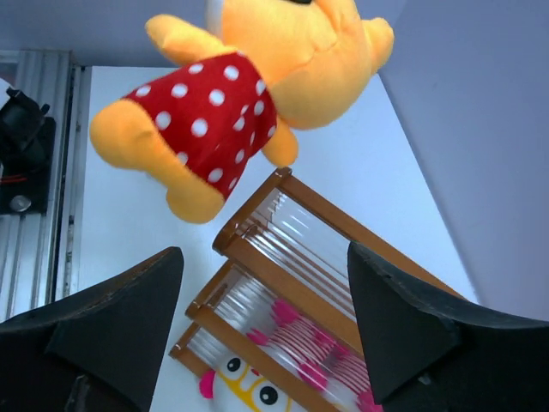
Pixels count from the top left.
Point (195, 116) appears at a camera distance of 0.182m.
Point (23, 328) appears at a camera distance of 0.063m.
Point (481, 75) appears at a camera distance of 0.611m.
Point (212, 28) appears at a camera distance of 0.207m.
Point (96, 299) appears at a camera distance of 0.087m.
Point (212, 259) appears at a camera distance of 0.579m.
